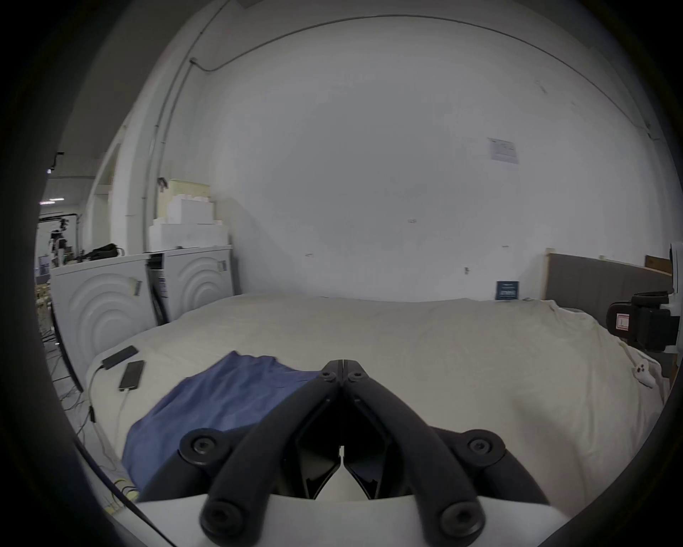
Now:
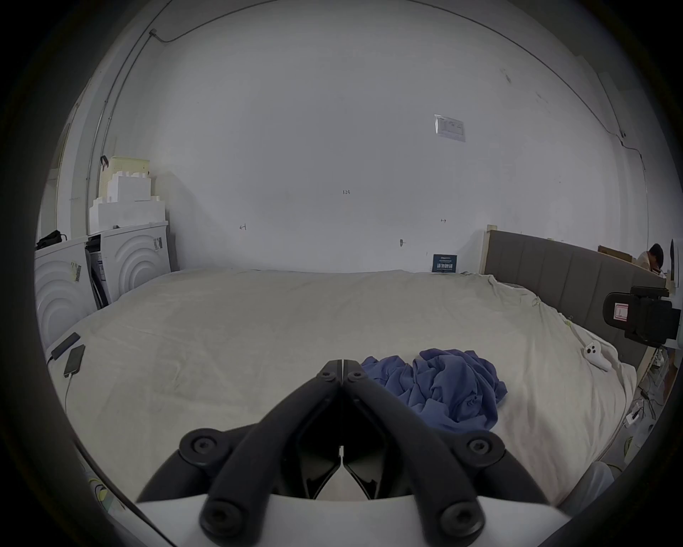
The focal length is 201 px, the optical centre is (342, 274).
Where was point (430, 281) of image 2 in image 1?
[496, 310]
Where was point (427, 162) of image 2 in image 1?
[486, 188]
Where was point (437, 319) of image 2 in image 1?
[509, 349]
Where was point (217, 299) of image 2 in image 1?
[291, 326]
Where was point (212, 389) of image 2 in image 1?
hidden
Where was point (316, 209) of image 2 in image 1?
[383, 238]
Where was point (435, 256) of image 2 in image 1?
[498, 283]
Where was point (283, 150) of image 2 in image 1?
[348, 180]
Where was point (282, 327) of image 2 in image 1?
[367, 359]
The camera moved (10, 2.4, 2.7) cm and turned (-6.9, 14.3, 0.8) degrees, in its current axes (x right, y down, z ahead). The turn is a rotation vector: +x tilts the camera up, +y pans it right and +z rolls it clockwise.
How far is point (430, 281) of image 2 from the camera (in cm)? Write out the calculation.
In image 1: (496, 310)
Lens distortion: too large to triangulate
Depth by eye ~ 96.6 cm
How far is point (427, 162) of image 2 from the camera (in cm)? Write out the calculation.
In image 1: (486, 188)
Lens distortion: too large to triangulate
Depth by eye ~ 103.8 cm
